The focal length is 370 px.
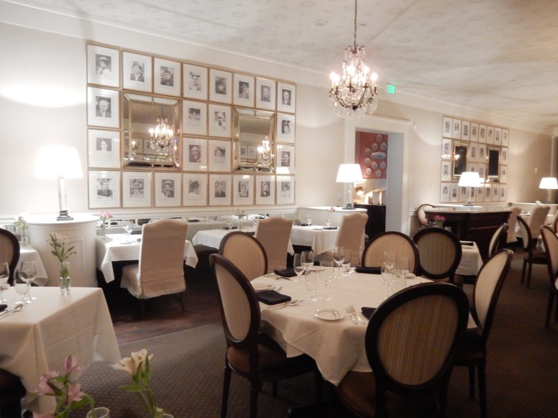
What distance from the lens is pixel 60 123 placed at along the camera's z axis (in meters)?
4.33

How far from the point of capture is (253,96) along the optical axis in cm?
571

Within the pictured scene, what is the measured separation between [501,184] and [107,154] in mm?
9612

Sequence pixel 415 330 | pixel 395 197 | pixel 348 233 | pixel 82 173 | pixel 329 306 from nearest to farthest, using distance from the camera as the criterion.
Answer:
pixel 415 330
pixel 329 306
pixel 82 173
pixel 348 233
pixel 395 197

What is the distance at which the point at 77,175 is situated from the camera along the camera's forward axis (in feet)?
12.7

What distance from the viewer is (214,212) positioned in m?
5.46

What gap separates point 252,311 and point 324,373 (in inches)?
16.8

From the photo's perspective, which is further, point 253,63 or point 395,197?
point 395,197

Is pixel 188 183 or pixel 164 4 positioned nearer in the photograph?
pixel 164 4

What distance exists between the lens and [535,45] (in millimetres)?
5242

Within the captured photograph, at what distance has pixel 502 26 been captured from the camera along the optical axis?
15.1ft

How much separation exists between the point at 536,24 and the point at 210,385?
17.6 feet

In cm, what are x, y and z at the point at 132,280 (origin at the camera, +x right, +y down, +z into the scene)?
(-146, 71, 373)

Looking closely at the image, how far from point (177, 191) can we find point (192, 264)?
1.36 metres

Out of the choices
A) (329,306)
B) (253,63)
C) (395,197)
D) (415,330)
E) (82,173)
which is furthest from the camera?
(395,197)

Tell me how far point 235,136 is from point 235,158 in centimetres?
31

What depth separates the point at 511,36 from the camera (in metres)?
4.91

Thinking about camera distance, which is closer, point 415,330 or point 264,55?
point 415,330

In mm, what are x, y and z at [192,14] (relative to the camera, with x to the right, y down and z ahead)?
(-1021, -2283, 4406)

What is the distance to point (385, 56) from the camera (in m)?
5.74

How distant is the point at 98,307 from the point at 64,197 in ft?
7.50

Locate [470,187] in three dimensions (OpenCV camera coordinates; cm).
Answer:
(457, -51, 895)

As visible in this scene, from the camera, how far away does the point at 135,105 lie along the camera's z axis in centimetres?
478
